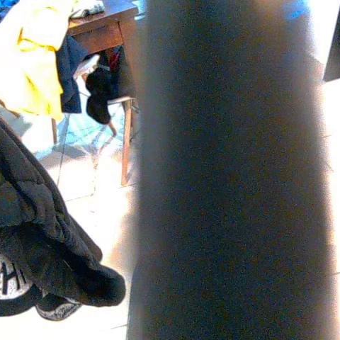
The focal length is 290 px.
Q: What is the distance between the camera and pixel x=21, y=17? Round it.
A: 62 centimetres.
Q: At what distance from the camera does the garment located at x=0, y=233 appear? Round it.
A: 33 centimetres.
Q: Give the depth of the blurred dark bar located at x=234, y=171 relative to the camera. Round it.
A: 9 centimetres.
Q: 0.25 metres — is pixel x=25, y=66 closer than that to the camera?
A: No.
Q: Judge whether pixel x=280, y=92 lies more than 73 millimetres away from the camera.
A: Yes.
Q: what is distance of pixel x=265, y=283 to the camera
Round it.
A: 8 centimetres.
